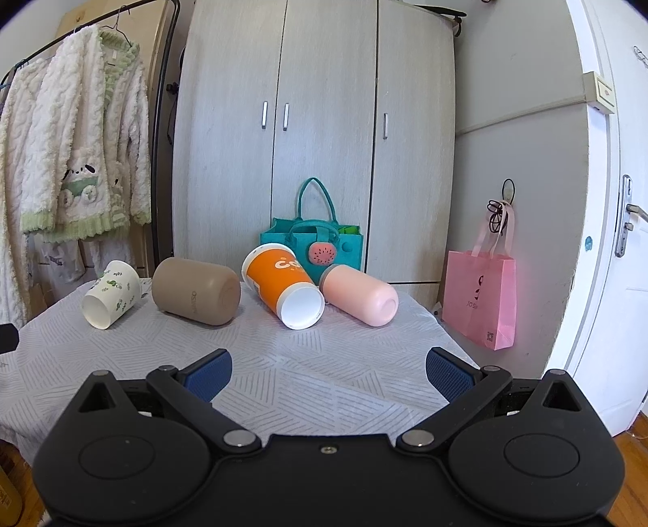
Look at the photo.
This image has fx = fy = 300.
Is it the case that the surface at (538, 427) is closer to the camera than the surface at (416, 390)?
yes

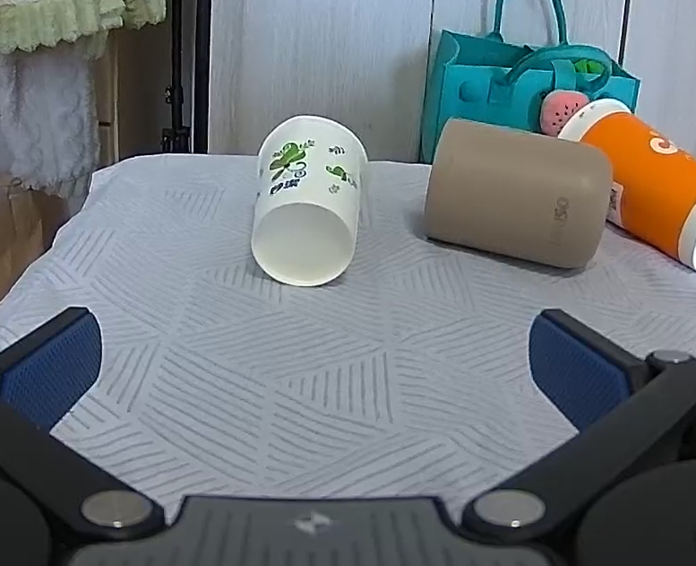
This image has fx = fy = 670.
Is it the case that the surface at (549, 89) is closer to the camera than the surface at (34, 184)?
yes

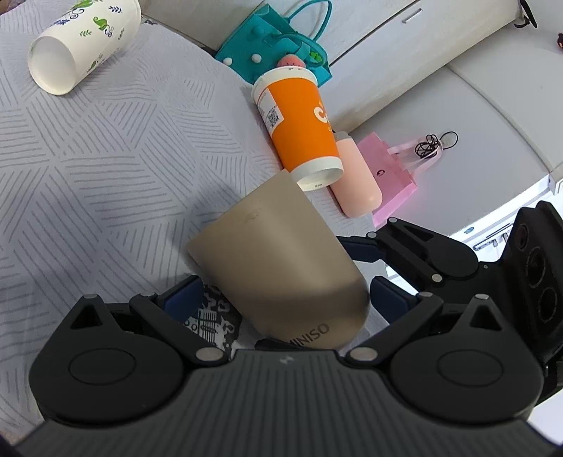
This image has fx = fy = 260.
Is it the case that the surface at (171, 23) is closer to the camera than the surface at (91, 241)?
no

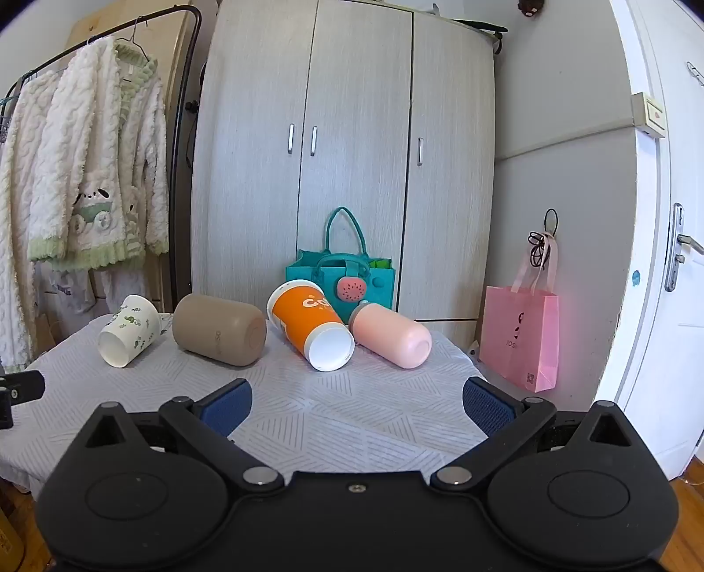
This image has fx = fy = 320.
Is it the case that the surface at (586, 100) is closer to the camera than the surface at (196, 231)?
yes

